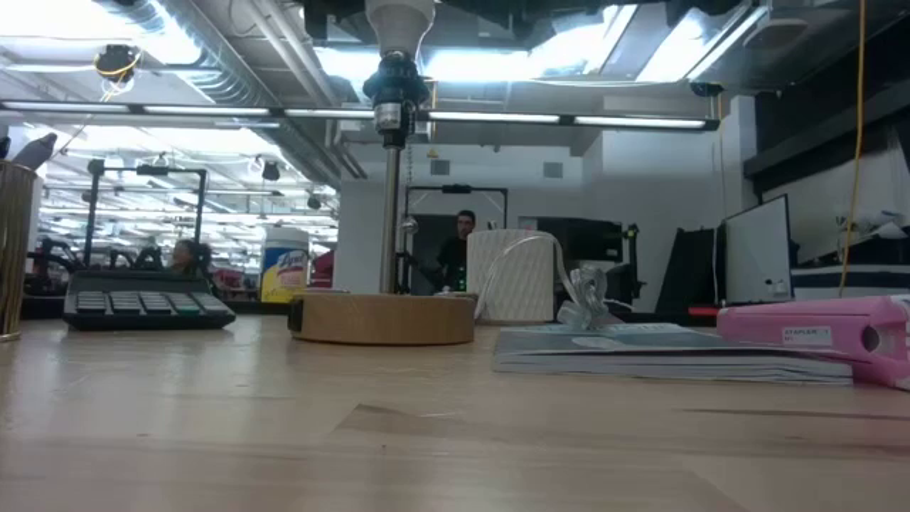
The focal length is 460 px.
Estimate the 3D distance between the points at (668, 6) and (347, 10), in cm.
27.8
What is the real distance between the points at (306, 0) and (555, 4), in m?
0.225
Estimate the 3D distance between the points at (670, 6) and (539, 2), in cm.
10.9
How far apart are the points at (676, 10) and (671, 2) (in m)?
0.013
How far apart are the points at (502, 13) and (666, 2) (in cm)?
13.8
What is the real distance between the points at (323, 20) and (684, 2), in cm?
31.1
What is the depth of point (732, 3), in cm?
40.0
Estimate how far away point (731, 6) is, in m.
0.407
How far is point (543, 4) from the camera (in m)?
0.386
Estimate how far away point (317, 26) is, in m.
0.435
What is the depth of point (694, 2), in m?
0.380
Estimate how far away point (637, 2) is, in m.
0.390
